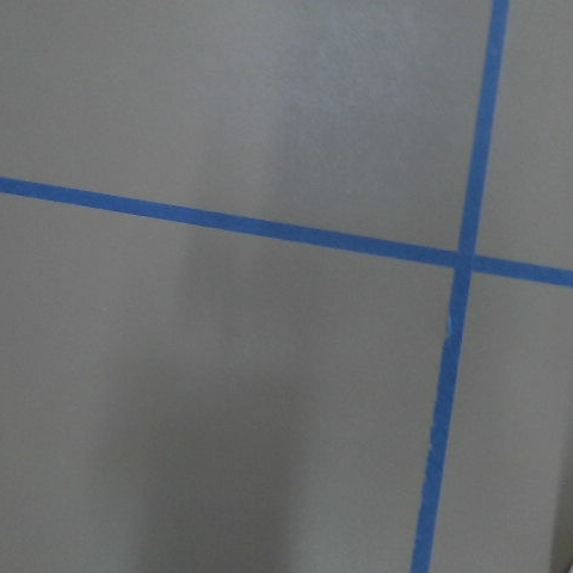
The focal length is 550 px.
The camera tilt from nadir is 6°.
